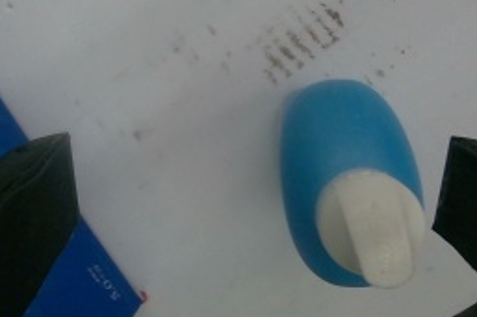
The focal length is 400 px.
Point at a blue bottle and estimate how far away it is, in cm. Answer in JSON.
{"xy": [351, 184], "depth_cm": 13.1}
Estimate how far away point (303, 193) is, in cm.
15.2
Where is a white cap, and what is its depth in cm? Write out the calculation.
Pixel: (370, 212)
Endpoints: (345, 268), (398, 183)
Size in pixels = √((398 − 345)² + (268 − 183)²) = 100 px
True size ≈ 3.2 cm
Depth = focal length × true size ÷ size in pixels = 400 × 3.2 ÷ 100 = 12.8 cm
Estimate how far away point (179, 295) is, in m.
0.330
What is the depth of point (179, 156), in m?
0.325
